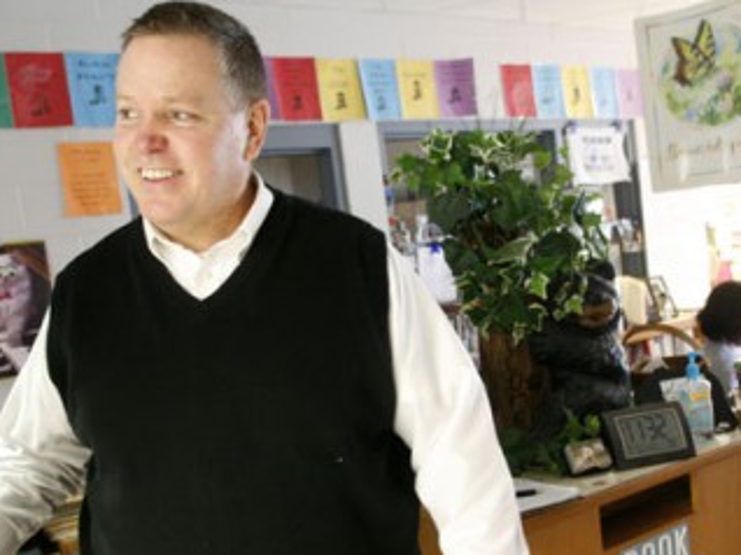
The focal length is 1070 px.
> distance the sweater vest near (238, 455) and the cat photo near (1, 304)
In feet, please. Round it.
7 ft
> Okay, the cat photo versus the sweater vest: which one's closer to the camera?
the sweater vest
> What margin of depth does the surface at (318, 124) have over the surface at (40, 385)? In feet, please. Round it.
8 ft
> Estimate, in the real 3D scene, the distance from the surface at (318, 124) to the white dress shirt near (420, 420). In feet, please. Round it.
9 ft
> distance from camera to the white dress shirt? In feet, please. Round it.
5 ft
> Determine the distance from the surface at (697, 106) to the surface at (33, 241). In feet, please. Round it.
7 ft
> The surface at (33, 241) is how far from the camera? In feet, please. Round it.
11 ft
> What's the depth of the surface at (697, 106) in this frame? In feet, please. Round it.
8 ft
